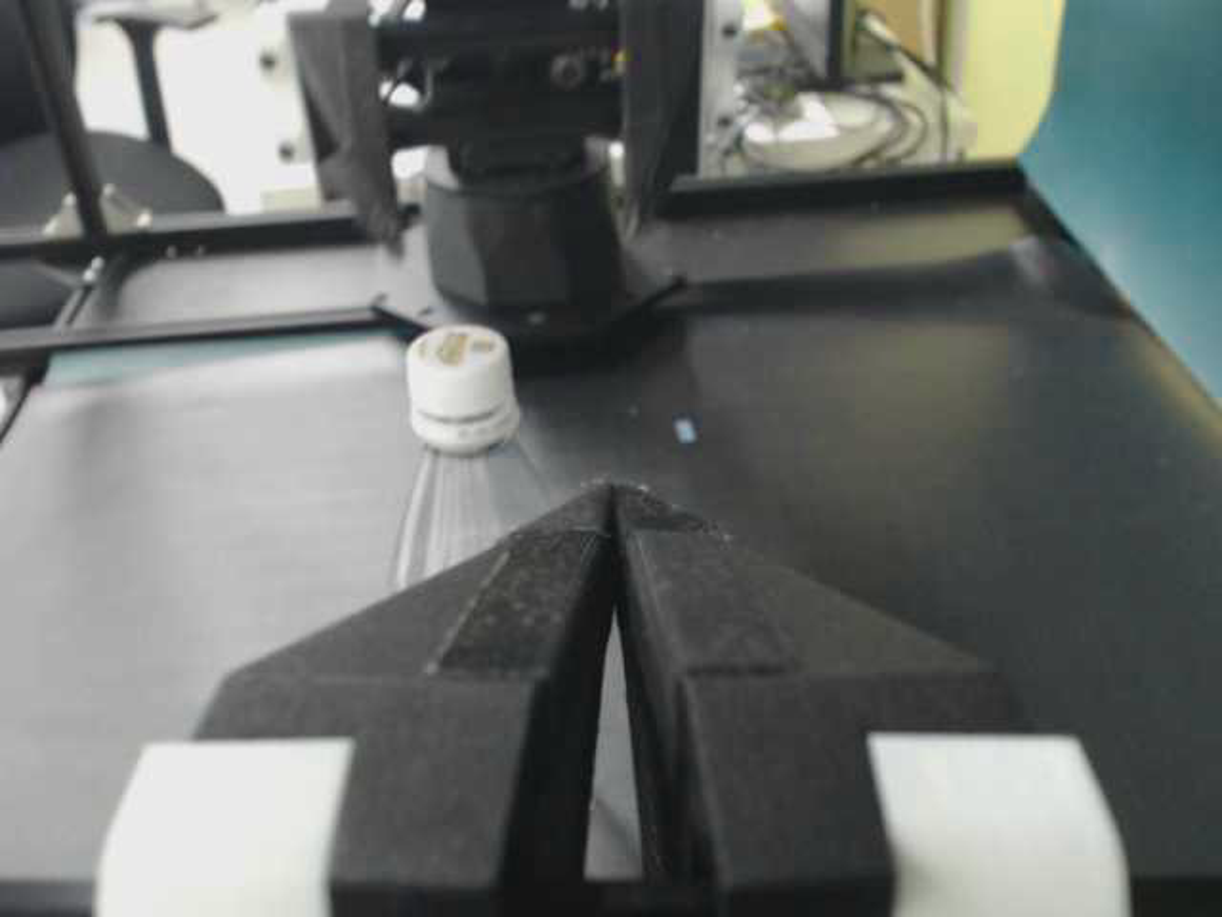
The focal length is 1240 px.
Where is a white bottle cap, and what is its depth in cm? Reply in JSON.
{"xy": [461, 371], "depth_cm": 35.9}
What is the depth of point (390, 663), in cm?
9.1
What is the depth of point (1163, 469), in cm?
65.4
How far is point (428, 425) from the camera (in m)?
0.370
